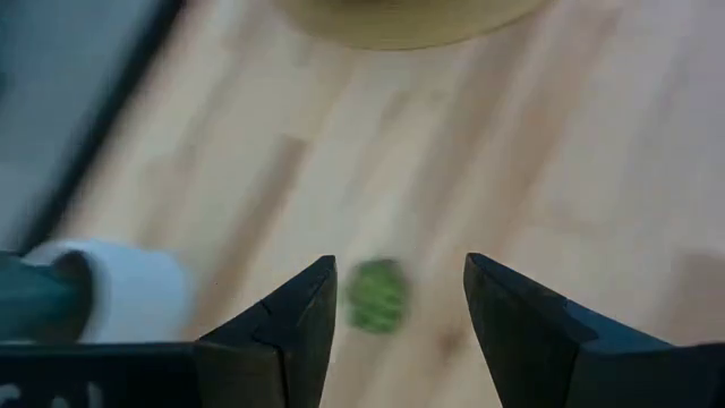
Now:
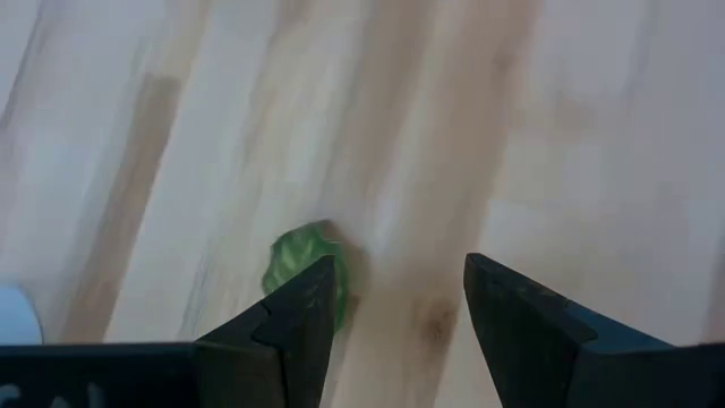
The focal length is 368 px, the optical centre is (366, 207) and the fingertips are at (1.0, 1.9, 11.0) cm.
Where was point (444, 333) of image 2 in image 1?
[456, 347]
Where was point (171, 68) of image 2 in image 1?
[302, 134]
